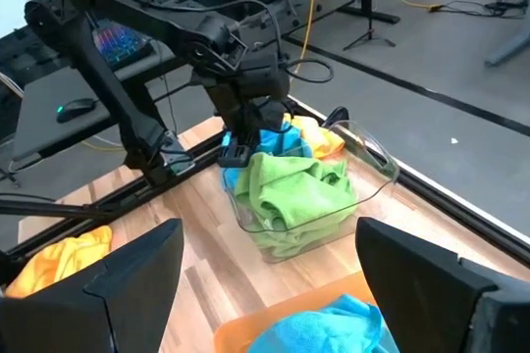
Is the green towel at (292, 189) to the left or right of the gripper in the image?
Right.

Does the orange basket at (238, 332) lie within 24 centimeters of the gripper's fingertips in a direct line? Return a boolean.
False

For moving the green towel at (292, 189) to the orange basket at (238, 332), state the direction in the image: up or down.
Down.

